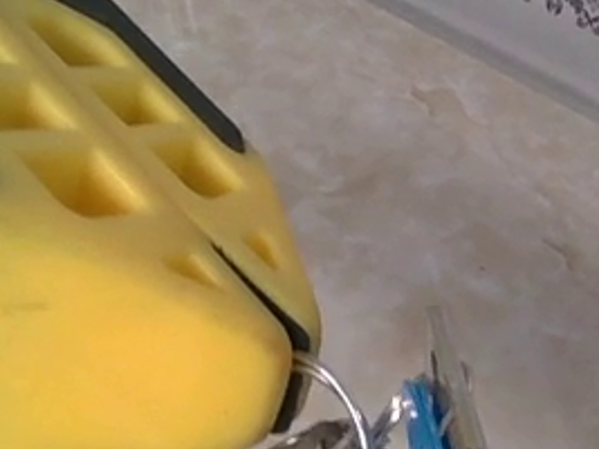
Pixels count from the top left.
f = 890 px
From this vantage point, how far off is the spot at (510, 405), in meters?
0.425 m
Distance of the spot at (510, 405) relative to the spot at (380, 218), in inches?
5.7 in
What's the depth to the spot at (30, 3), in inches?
4.8 in
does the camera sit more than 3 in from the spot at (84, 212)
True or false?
true
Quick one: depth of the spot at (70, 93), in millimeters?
109 mm
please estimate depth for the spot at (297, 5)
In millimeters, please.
687 mm
